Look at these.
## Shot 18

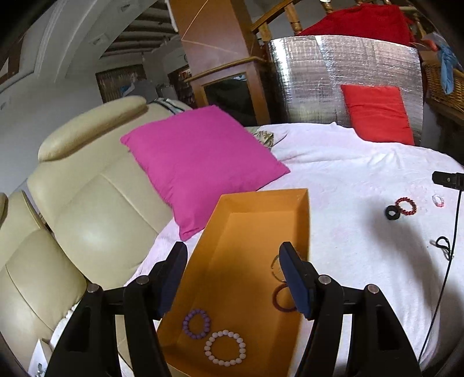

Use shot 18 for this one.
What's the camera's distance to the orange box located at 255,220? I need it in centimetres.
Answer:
40.6 centimetres.
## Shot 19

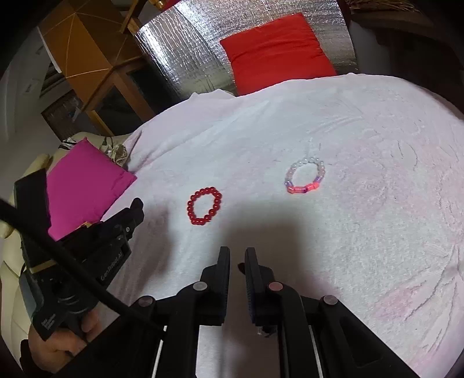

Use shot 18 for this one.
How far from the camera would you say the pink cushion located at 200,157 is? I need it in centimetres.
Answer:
45.0 centimetres.
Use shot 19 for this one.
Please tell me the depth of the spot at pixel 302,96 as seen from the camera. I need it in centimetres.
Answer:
34.5 centimetres.
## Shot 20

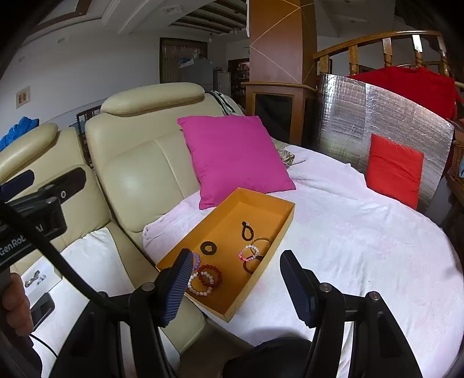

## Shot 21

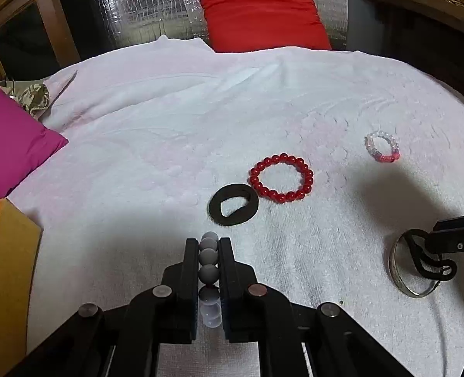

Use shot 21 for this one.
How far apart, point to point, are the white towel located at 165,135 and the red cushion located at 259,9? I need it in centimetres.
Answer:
60.2 centimetres.
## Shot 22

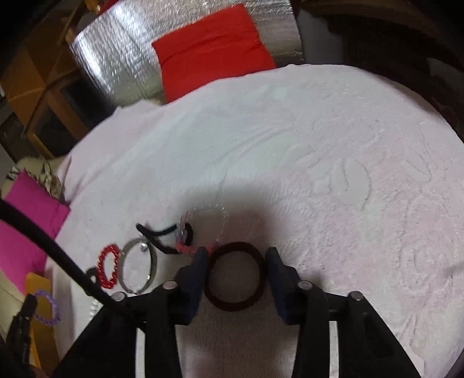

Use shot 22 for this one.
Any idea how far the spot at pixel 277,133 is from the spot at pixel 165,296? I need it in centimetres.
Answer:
20.0 centimetres.
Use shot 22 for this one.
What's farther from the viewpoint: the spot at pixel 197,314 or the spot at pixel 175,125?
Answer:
The spot at pixel 175,125.
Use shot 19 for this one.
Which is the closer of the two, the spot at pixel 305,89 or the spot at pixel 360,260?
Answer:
The spot at pixel 360,260.
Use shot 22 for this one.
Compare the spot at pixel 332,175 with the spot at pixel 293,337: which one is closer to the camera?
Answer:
The spot at pixel 293,337.
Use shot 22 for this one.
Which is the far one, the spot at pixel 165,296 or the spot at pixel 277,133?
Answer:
The spot at pixel 277,133.
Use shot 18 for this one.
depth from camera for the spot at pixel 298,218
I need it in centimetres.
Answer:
36.7 centimetres.
